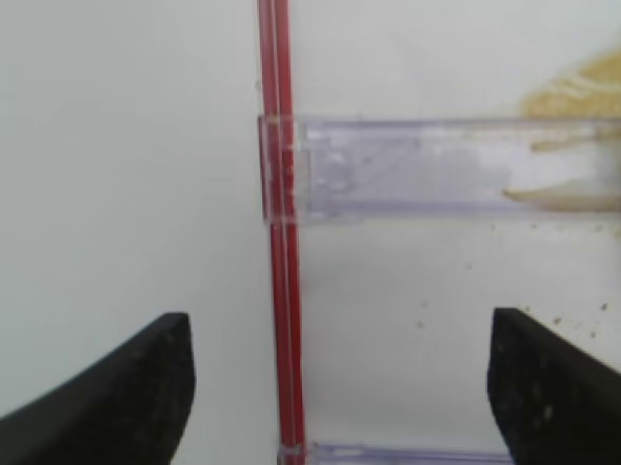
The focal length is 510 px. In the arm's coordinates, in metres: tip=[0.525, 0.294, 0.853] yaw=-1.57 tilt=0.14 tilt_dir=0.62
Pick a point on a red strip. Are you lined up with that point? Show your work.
Red strip: pixel (281, 254)
Where the gripper would land: (355, 245)
Gap right in the picture ≈ -0.029 m
Gap up in the picture ≈ -0.005 m
Picture right, in the arm's axes = (cos(yaw), sin(yaw)) = (cos(-1.57), sin(-1.57)) = (0.001, -1.000)
Picture up, in the arm's axes = (-sin(yaw), cos(yaw)) = (1.000, 0.001)
Move = gap right · picture right + gap up · picture up = -0.029 · (0.001, -1.000) + (-0.005) · (1.000, 0.001) = (-0.005, 0.029) m
Target = tip + move = (0.525, 0.294) + (-0.005, 0.029) = (0.520, 0.323) m
Length of the move = √((-0.005)² + 0.029²) = 0.029 m
Lined up (within 0.02 m)? 0.029 ≥ 0.02, so no
